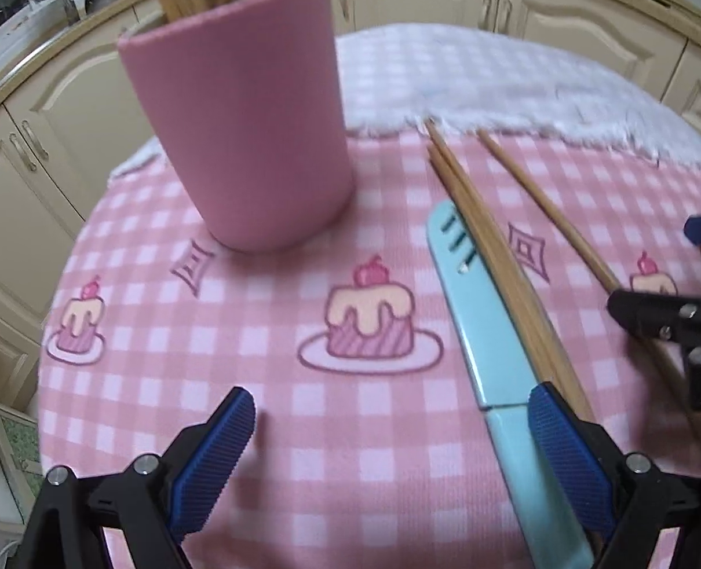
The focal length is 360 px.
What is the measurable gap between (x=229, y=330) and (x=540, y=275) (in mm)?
137

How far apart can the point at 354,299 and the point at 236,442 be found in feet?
0.24

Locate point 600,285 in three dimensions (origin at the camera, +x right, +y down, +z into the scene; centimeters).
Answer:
(11.6, 0.0, 13.7)

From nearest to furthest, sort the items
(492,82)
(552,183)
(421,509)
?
(421,509)
(552,183)
(492,82)

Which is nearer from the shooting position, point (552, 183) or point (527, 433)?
point (527, 433)

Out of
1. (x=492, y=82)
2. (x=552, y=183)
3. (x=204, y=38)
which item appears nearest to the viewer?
(x=204, y=38)

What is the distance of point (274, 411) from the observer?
12.5cm

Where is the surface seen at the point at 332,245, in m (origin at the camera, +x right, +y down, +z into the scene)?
(-0.008, -0.018, 0.161)

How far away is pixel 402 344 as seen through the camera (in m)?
0.13

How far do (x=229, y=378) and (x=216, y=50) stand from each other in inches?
4.56

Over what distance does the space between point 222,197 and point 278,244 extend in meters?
0.04

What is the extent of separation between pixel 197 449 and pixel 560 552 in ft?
0.39

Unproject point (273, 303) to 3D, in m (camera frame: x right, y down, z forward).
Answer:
(-0.033, 0.008, 0.149)

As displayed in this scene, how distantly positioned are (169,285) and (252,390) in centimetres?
7.1

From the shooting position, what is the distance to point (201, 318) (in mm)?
148

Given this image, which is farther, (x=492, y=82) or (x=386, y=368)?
(x=492, y=82)

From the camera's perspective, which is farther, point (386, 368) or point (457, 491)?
point (386, 368)

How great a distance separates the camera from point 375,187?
0.18 metres

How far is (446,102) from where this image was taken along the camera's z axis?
0.691 feet

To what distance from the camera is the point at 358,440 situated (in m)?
0.12

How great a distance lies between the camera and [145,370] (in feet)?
0.45

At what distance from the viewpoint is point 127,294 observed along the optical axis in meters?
0.16

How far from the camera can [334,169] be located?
0.15 m
